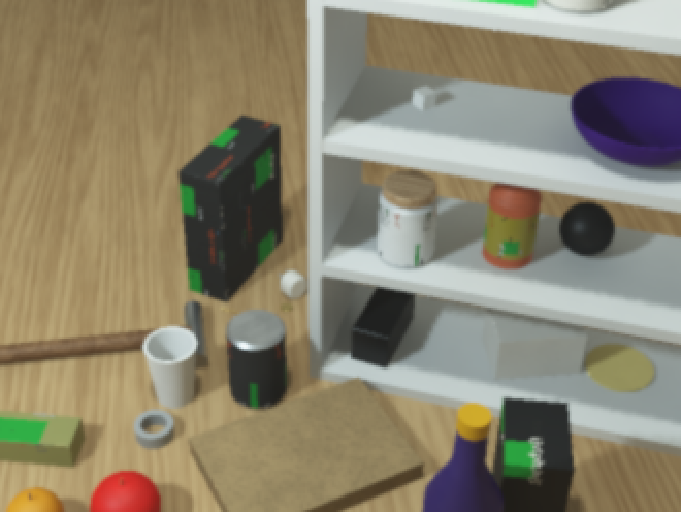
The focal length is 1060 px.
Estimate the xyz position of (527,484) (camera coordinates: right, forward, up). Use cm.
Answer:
(18.9, 107.5, -23.1)

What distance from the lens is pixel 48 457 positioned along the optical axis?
4.153 feet

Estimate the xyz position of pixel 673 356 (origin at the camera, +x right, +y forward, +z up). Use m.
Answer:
(0.447, 1.420, -0.134)

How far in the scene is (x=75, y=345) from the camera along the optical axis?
4.622ft

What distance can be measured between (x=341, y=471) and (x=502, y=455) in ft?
0.74

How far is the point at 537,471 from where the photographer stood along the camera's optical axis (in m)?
1.06

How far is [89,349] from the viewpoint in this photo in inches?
55.62

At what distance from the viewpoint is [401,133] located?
3.892 ft

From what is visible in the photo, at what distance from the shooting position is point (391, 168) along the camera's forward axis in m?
1.80

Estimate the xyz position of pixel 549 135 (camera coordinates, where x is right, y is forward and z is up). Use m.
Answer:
(0.236, 1.188, 0.136)

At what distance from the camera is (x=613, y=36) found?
3.302 feet

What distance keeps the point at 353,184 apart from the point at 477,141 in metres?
0.24

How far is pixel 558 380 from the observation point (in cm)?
137.9

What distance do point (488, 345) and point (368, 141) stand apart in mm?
376

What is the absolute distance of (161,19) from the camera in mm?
2246
